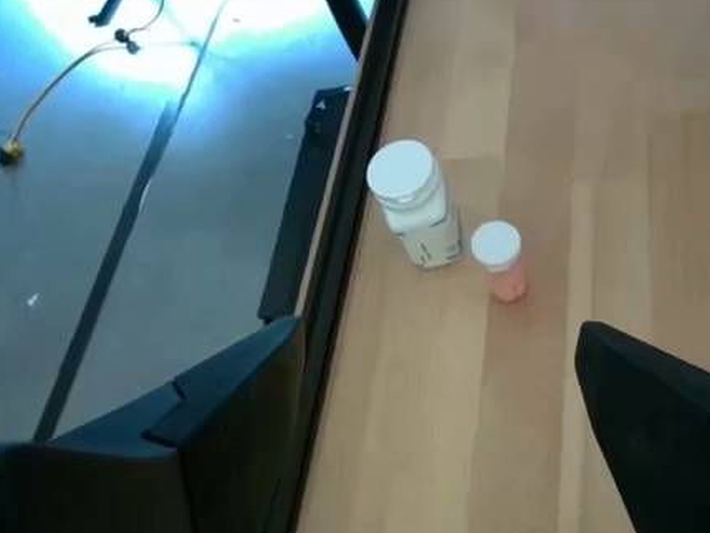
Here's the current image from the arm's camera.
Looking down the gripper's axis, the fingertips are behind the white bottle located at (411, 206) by eight inches.
